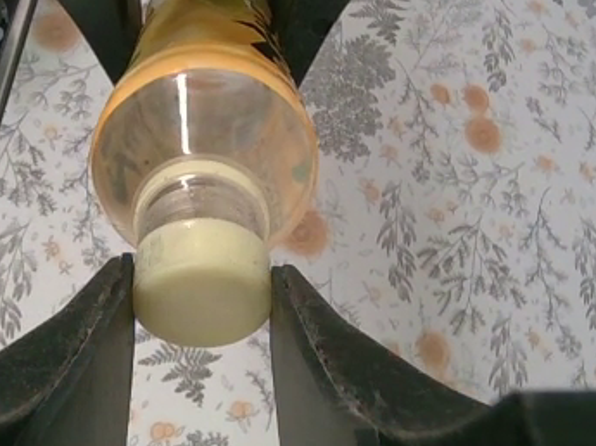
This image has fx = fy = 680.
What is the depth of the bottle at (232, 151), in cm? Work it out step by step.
Actual size ≈ 5.9 cm
Opposite edges: (97, 195), (312, 125)
Apparent size = √((312 − 97)² + (195 − 125)²) = 226 px
Depth = focal length × actual size / apparent size = 680 × 5.9 / 226 = 17.8 cm
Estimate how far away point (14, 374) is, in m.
0.085
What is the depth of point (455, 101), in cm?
65.6
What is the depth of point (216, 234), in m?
0.138
